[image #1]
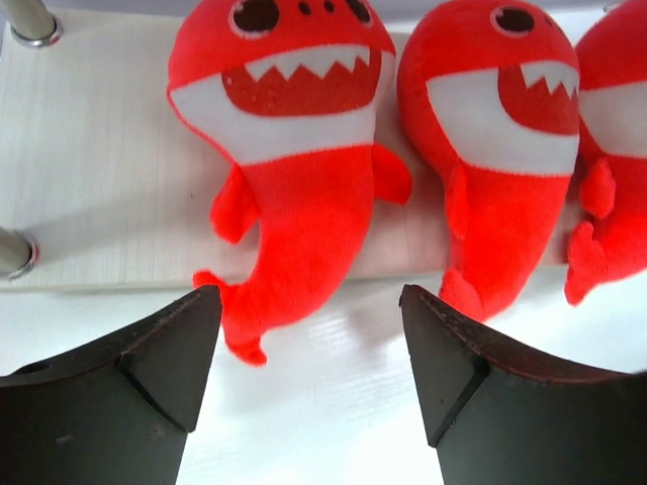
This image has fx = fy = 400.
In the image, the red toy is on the right.
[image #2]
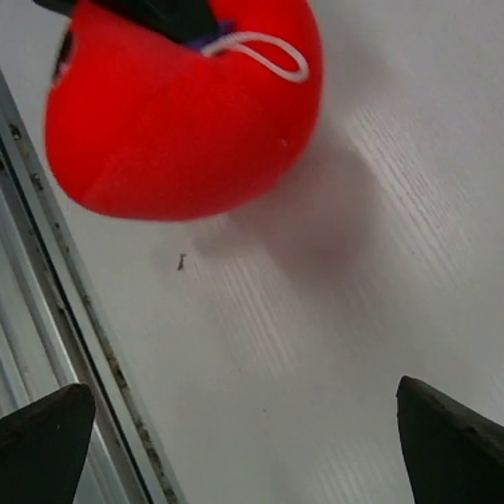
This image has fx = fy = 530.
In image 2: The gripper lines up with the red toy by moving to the left.
